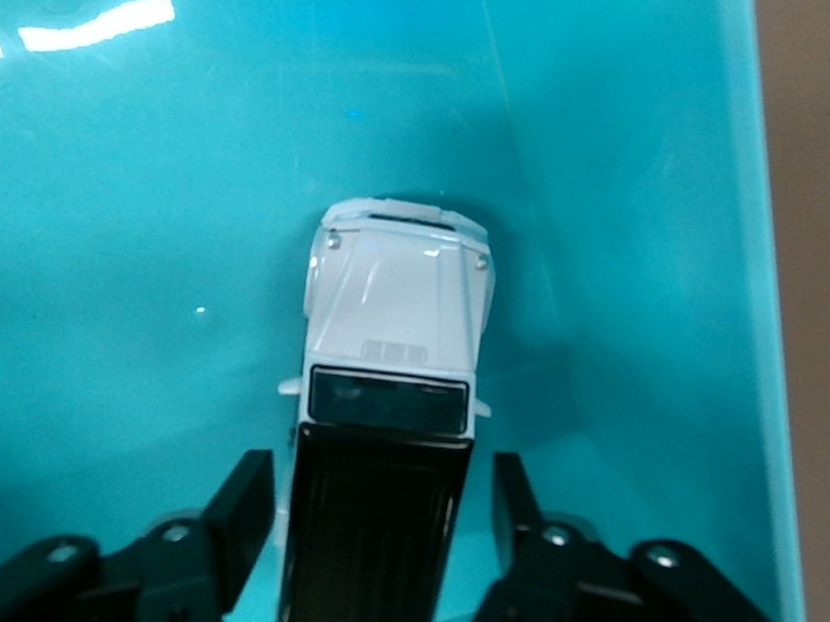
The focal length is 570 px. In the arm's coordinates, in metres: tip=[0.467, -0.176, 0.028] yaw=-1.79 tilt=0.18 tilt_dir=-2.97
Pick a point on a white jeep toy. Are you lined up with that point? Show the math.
White jeep toy: at (390, 359)
Where the gripper would land: (385, 479)
Offset right in the picture ≈ 0.002 m
Offset up in the picture ≈ 0.042 m
Picture right, in the arm's axes = (cos(yaw), sin(yaw)) = (cos(-1.79), sin(-1.79)) = (-0.217, -0.976)
Picture up, in the arm's axes = (-sin(yaw), cos(yaw)) = (0.976, -0.217)
Move = offset right · picture right + offset up · picture up = 0.002 · (-0.217, -0.976) + 0.042 · (0.976, -0.217) = (0.041, -0.011) m
Target = tip + move = (0.467, -0.176) + (0.041, -0.011) = (0.508, -0.187) m
Length of the move = √(0.041² + (-0.011)²) = 0.042 m
Lined up (within 0.02 m)? 0.042 ≥ 0.02, so no
